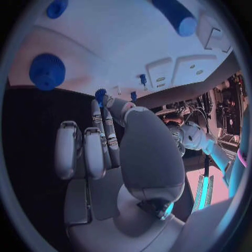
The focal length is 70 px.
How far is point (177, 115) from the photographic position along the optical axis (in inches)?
51.14

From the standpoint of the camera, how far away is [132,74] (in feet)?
0.459

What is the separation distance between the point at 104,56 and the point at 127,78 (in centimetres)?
8.3

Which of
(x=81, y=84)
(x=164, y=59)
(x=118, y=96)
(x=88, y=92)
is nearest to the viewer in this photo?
(x=164, y=59)

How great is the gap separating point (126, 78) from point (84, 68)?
9.5cm

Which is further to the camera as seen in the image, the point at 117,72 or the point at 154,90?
the point at 154,90

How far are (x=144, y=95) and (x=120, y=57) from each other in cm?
21.3

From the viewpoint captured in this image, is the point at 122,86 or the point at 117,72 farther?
the point at 122,86

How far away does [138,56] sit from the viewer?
9.0 centimetres

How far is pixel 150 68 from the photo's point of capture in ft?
0.377

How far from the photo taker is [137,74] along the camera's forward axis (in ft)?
0.466

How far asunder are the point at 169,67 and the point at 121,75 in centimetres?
10.7

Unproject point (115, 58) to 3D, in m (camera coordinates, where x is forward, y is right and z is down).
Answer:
(0.089, -0.013, -0.082)

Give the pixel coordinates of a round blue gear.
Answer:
(47, 71)

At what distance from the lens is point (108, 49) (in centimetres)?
7.0

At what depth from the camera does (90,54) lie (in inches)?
2.88

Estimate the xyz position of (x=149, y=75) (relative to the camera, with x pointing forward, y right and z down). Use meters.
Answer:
(0.140, 0.058, -0.092)

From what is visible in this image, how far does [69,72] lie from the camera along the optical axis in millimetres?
86
